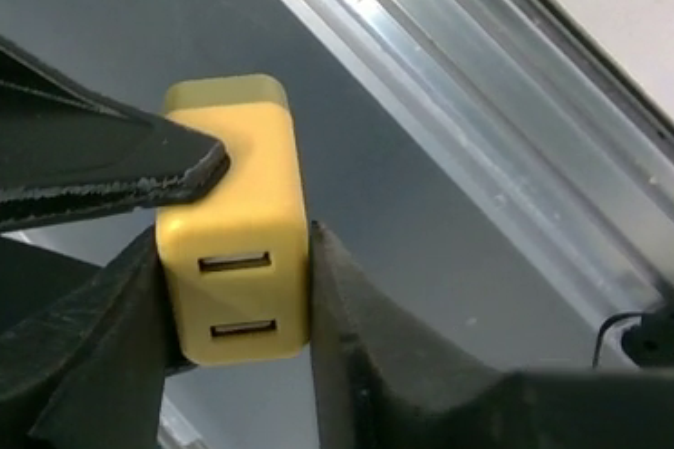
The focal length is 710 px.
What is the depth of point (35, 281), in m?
0.159
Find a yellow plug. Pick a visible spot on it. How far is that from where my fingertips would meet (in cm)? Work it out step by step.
Where the fingertips would meet: pixel (240, 239), depth ~ 14.9 cm
Yellow plug: pixel (234, 247), depth ~ 11.9 cm
Ahead = object depth - fingertip depth = 11.9 - 14.9 = -3.0 cm
Right of the fingertips ~ 0.0 cm
Down from the fingertips ~ -0.2 cm
Straight-line distance = sqrt(ahead**2 + right**2 + down**2) = sqrt((-3.0)**2 + 0.0**2 + (-0.2)**2) = 3.0 cm
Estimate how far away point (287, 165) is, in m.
0.126
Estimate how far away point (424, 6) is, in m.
0.336
